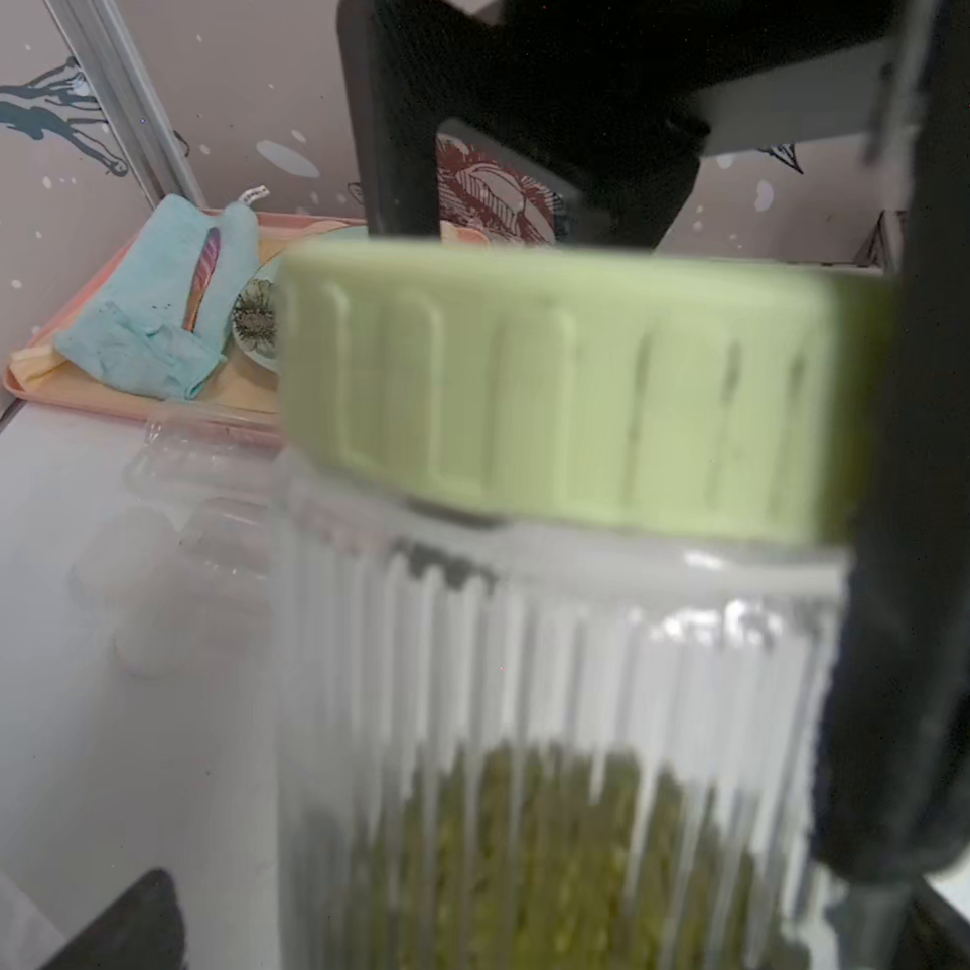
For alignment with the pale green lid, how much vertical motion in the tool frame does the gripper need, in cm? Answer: up: 7.5 cm
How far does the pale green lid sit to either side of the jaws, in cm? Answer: right: 0.4 cm
